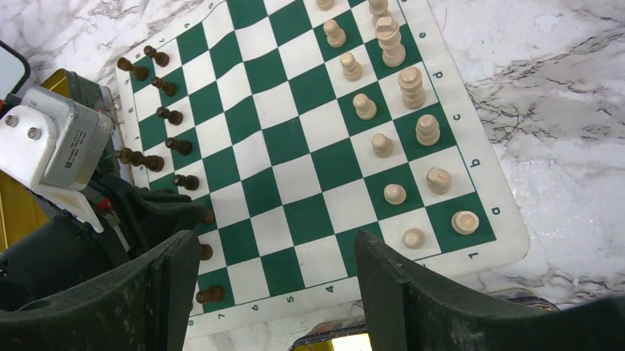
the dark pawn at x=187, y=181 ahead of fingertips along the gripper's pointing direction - 14.7 centimetres.
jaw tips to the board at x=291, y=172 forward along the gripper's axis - 13.4 centimetres.
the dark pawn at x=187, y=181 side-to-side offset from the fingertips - Left 9.3 centimetres.
